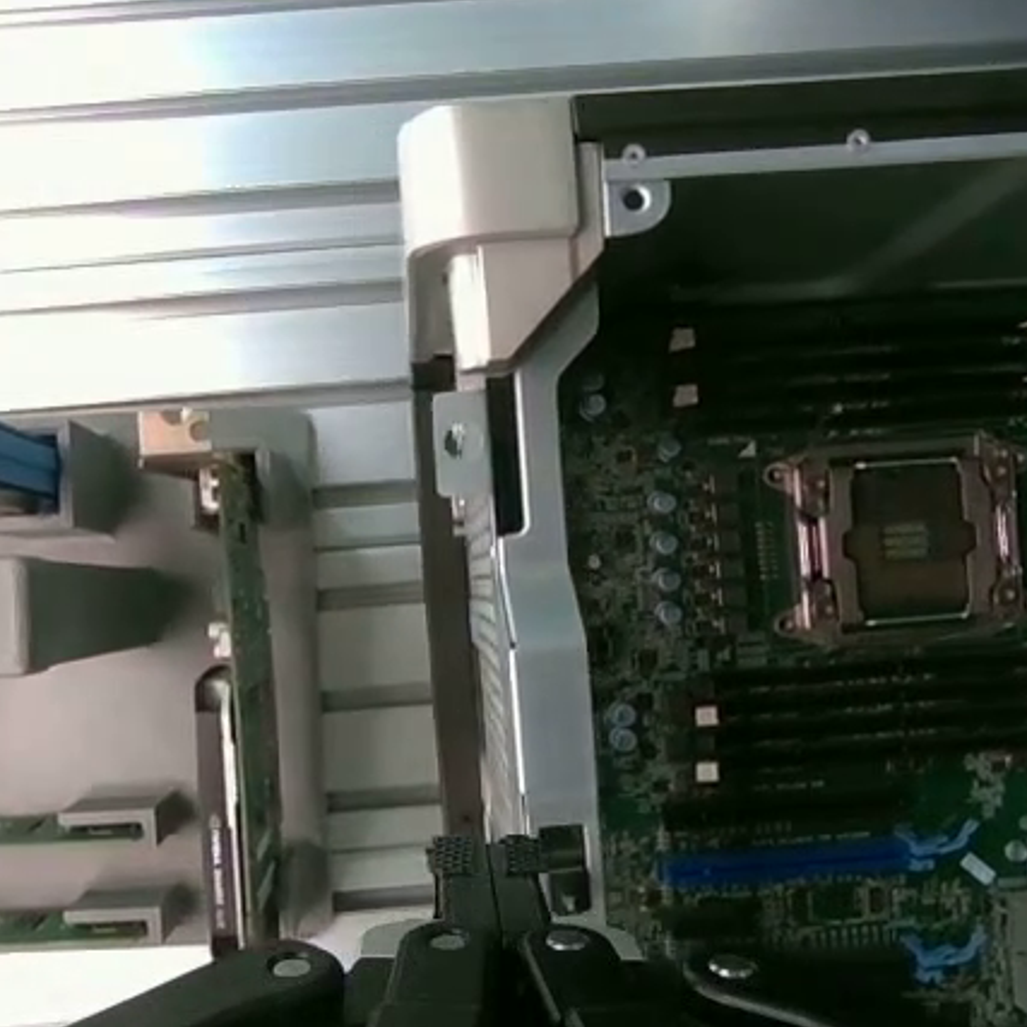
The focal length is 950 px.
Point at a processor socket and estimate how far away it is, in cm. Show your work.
Position in the image: (905, 542)
Edge pixels: (795, 549), (1016, 531)
Span in the image = sqrt((1016 - 795)^2 + (549 - 531)^2) = 222 px
Actual span: about 8.4 cm
Distance from the camera = focal length * actual span / span in the image = 950 * 8.4 / 222 = 35.9 cm
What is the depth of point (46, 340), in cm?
37.2
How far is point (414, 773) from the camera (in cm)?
37.3
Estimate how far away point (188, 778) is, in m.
0.36
